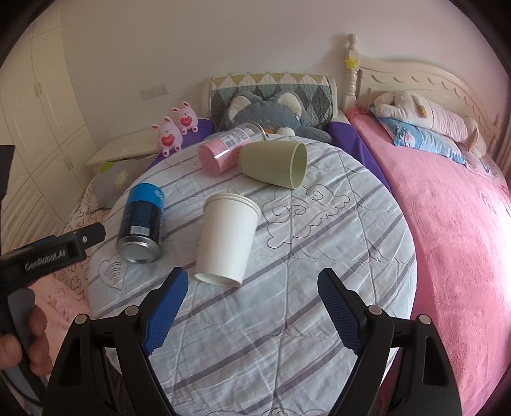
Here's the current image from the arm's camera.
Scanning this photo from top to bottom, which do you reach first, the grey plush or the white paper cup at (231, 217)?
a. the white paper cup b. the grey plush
b

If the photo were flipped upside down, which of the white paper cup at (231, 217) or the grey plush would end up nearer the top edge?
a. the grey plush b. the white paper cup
b

